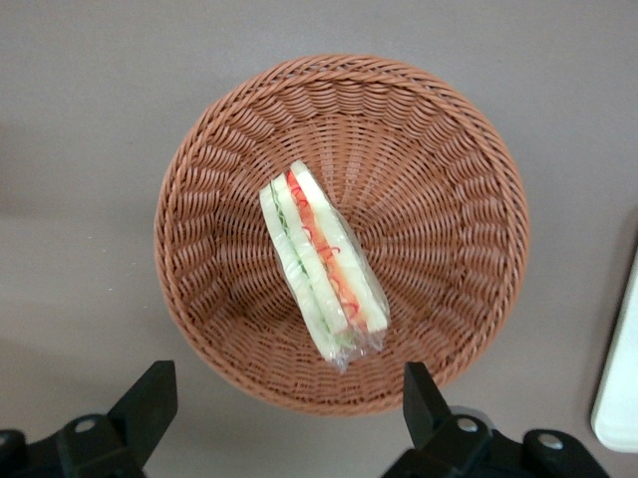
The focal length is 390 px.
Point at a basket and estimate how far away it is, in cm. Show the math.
Position in the image: (449, 189)
Opposite edges: (155, 235), (528, 235)
Size in pixels = 528 - 155 = 373 px
Real size ≈ 28.8 cm
Distance = focal length × real size / size in pixels = 390 × 28.8 / 373 = 30.1 cm
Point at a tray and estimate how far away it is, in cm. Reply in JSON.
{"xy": [620, 388], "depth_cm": 39.0}
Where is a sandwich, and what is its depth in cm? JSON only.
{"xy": [321, 257], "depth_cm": 26.3}
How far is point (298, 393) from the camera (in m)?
0.341
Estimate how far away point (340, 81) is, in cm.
27.6
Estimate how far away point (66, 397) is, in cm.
39.3
